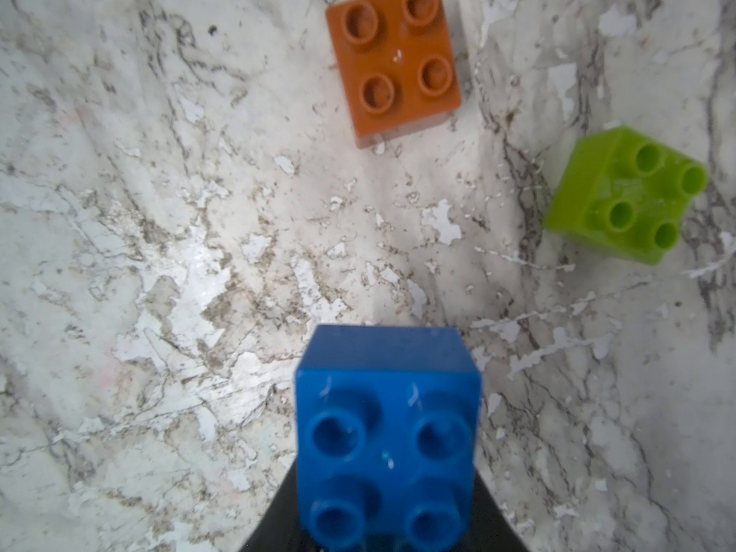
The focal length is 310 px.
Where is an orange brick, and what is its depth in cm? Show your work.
Position in the image: (394, 66)
Endpoints: (341, 76), (452, 48)
Size in pixels = sqrt((452 - 341)^2 + (76 - 48)^2) = 114 px
Physical size: about 3.1 cm
Distance = focal length * physical size / size in pixels = 310 * 3.1 / 114 = 8.4 cm
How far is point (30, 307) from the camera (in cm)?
11.2
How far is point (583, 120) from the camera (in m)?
0.110
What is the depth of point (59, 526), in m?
0.129
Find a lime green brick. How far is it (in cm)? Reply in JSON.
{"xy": [626, 196], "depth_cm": 9.7}
